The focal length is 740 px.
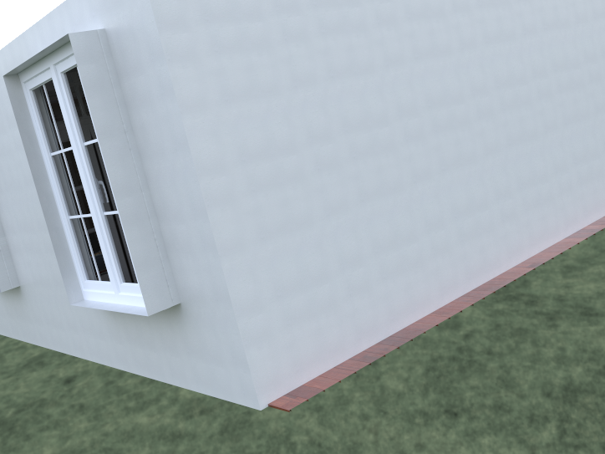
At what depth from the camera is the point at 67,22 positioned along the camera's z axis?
5462mm

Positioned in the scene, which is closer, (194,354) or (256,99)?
(256,99)

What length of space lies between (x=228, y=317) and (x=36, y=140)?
258cm

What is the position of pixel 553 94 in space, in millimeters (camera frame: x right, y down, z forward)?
(2421, -1278, 7020)

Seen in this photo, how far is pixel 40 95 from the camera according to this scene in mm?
6254

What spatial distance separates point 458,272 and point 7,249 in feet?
16.4

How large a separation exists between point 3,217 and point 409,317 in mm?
4737

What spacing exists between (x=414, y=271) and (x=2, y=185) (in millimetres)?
4554

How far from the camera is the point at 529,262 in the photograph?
21.5 feet

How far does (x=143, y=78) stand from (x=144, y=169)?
68 cm

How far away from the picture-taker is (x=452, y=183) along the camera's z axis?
20.0ft

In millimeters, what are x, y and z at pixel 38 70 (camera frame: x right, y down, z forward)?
(-2068, -1226, 5786)

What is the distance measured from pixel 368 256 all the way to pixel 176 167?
1589 mm

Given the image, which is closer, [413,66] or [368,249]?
[368,249]

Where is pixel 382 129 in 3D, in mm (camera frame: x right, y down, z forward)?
(612, -749, 5628)

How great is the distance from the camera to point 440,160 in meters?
6.01

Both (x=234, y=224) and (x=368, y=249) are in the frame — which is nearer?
(x=234, y=224)

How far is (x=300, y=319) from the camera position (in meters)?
5.10

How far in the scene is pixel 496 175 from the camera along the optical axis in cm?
645

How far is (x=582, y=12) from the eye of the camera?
7.39 m

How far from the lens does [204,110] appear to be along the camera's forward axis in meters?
4.69

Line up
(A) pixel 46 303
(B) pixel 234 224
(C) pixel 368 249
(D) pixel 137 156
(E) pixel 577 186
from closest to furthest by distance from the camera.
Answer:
(B) pixel 234 224, (D) pixel 137 156, (C) pixel 368 249, (E) pixel 577 186, (A) pixel 46 303

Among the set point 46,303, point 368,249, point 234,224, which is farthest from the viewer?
point 46,303
